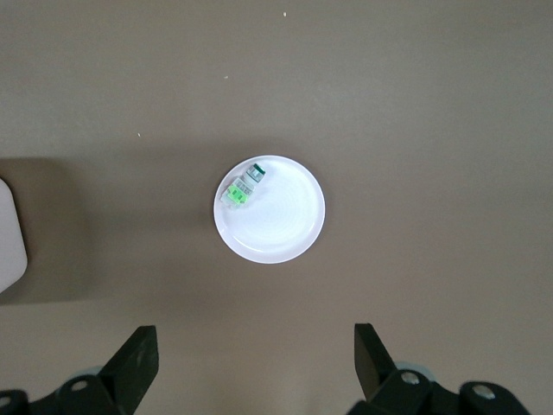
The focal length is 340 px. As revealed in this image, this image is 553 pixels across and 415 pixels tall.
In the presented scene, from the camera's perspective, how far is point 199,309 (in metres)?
0.613

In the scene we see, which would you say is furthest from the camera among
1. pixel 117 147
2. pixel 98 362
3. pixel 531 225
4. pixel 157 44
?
pixel 98 362

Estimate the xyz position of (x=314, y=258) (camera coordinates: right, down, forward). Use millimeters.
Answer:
(65, 89, 596)

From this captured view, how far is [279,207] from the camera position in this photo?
0.571 meters

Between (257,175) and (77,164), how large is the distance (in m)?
0.299

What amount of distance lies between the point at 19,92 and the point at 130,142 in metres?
0.181

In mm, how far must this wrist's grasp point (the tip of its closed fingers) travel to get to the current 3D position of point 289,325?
490

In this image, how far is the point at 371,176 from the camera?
565 millimetres

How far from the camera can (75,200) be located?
559 mm

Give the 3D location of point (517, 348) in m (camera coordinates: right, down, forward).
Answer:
(0.471, 0.276, 0.653)

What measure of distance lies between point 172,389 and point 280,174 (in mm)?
473

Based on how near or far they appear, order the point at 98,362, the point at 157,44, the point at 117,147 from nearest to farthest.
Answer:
the point at 157,44 → the point at 117,147 → the point at 98,362

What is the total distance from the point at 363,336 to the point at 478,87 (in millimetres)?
553

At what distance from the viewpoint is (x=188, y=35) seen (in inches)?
19.90

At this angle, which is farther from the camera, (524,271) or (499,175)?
(524,271)

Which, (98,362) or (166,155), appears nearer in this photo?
(166,155)

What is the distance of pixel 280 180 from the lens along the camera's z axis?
0.559 meters

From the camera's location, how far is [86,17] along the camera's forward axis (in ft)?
1.626

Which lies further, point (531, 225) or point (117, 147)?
point (531, 225)

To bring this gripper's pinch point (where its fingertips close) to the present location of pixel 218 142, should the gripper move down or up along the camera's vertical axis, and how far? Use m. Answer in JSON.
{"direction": "up", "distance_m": 0.168}

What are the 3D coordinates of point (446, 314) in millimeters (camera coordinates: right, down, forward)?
(319, 200, 631)

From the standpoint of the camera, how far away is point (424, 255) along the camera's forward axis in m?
0.601

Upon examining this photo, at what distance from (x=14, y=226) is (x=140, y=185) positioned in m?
0.212

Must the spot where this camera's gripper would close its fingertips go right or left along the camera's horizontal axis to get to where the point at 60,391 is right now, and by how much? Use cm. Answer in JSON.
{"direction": "left", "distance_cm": 5.6}

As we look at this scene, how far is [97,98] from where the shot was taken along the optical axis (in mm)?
522

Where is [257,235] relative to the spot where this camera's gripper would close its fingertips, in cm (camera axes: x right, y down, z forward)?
(-2.5, -1.3, 41.7)

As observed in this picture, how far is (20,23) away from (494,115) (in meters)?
0.753
